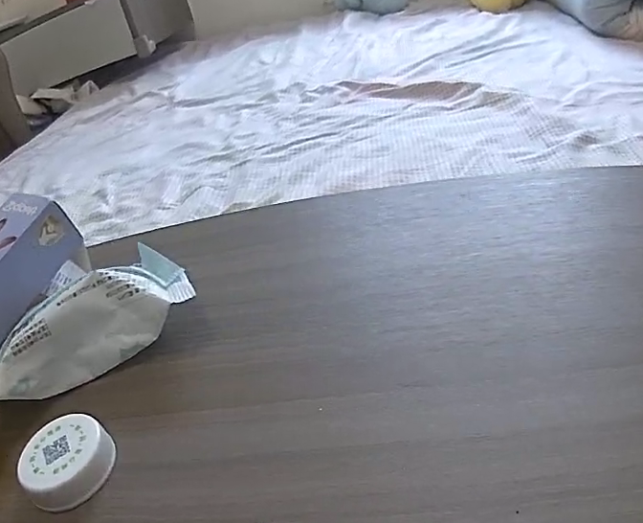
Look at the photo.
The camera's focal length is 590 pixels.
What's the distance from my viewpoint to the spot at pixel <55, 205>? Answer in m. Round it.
0.27 metres
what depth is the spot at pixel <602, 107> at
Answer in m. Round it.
0.67 metres
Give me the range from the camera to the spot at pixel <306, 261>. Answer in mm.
281 millimetres
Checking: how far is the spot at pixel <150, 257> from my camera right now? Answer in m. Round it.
0.28 metres
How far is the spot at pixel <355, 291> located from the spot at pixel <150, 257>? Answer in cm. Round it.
10 centimetres
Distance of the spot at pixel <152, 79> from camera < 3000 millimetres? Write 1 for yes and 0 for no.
1
